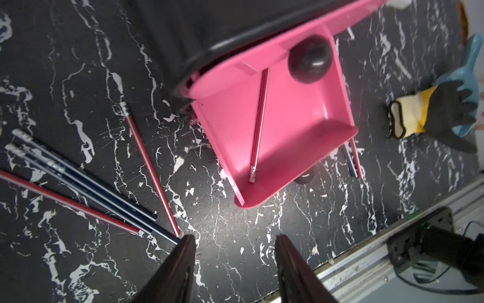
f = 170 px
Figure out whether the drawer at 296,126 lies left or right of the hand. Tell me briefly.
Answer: My answer: right.
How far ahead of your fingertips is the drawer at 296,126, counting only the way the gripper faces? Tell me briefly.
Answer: 148 millimetres ahead.
